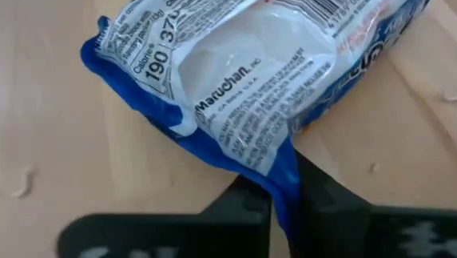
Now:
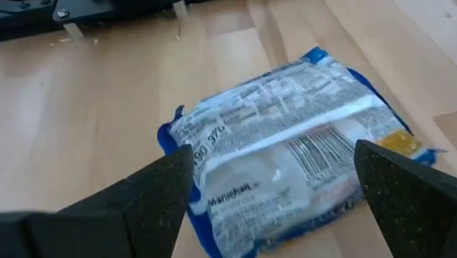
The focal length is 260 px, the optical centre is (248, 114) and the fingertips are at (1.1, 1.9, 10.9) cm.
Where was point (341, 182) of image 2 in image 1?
[361, 20]
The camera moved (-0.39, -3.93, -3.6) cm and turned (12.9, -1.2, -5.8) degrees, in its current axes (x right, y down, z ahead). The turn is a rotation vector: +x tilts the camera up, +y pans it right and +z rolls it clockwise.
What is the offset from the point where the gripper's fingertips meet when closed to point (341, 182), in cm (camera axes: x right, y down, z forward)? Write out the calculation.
Same point in image 1: (361, 20)
Lens distortion: small
Corrected for the turn = (361, 20) rotated by (-12.9, 1.2, 5.8) degrees = (368, 93)
Shift in y = 93 - 182 = -89 px
Pixels from centre = 93 - 114 = -21 px
Depth = (focal length × move down - pixels from centre × move ahead) / shift = (260 × (-3.93) - (-21) × (-3.6)) / (-89) = (-1021.8 - 75.6) / (-89) = -1097.4 / (-89) = 12.3 cm
Right of the camera = (x - centre x) × depth / focal length = (341 - 248) × 12.3 / 260 = 4.4 cm
Down from the camera = (y - centre y) × depth / focal length = (182 - 114) × 12.3 / 260 = 3.2 cm
From the fingertips = (right, down, depth) - fingertips = (4.4, 3.2, 12.3) - (1.1, 1.9, 10.9) = (3.3, 1.3, 1.4) cm
Would closing now pinch that exact spot? no
